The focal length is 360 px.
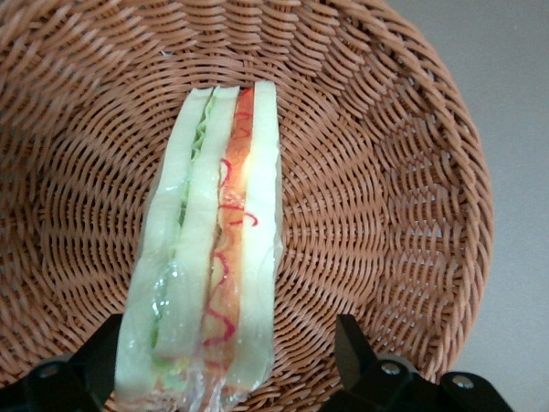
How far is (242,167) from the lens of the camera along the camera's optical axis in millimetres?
157

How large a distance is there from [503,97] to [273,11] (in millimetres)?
168

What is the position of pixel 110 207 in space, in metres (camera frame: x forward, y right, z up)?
(0.213, -0.100, -0.001)

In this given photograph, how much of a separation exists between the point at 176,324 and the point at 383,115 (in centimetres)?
15.6

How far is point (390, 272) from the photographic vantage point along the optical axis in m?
0.228

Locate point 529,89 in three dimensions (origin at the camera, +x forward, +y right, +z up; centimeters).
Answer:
(24.1, 17.2, 7.8)

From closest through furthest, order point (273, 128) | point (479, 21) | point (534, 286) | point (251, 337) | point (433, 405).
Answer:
point (433, 405)
point (251, 337)
point (273, 128)
point (479, 21)
point (534, 286)

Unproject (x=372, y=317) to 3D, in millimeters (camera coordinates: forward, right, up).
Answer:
(232, 64, -73)

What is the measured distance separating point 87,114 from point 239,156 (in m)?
0.104

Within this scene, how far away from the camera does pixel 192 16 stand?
18.5cm

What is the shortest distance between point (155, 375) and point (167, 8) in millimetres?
167

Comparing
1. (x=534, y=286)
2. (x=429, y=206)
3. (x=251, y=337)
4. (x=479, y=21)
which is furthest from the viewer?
(x=534, y=286)

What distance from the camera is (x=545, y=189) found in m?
0.250

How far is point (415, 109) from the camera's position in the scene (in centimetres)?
18.6

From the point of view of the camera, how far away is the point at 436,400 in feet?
0.319

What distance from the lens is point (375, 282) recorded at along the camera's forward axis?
0.233 meters

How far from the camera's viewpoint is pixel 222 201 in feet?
0.474

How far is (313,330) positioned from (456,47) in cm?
20.9

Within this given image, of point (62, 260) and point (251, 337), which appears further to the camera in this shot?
point (62, 260)

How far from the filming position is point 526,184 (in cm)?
24.8

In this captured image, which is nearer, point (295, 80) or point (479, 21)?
point (295, 80)

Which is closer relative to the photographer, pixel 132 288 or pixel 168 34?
pixel 132 288

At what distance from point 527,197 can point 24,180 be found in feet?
1.062
